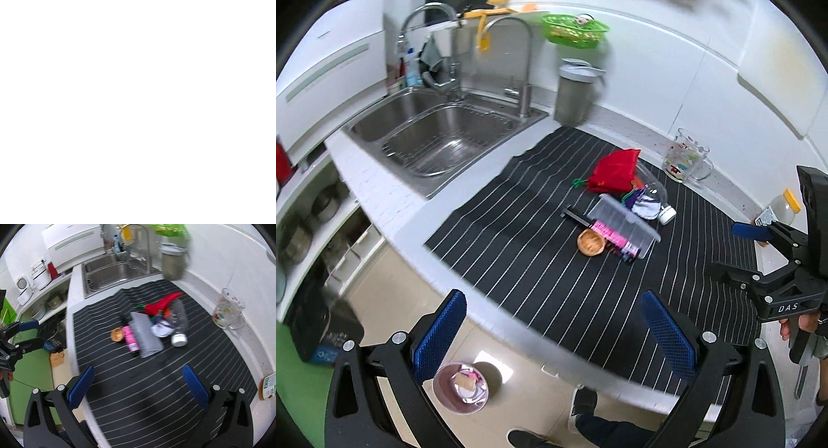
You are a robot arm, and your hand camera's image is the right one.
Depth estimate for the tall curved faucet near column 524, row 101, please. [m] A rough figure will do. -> Maybe 0.46m.
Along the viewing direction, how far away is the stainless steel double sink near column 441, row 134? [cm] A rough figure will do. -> About 56cm from the camera.
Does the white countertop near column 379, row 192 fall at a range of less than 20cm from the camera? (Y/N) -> N
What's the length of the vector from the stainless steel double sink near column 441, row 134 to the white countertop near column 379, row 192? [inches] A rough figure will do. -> Approximately 14in.
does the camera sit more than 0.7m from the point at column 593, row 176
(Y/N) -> N
